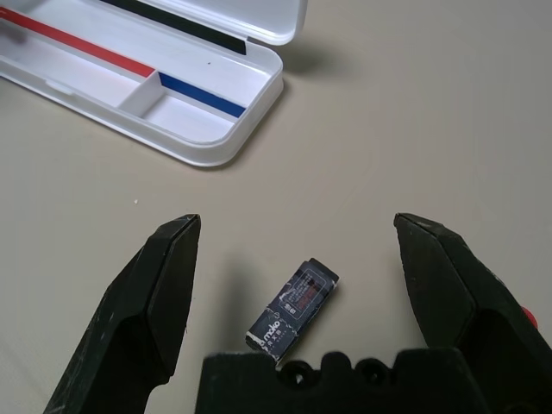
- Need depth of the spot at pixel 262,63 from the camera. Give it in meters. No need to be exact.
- about 0.21 m
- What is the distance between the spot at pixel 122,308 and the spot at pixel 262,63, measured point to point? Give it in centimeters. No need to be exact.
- about 18 cm
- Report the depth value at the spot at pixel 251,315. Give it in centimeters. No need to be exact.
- about 14 cm
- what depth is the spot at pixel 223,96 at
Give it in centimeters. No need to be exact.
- about 19 cm
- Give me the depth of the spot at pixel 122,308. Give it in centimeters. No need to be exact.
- about 7 cm
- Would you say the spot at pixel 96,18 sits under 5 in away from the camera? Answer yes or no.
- no
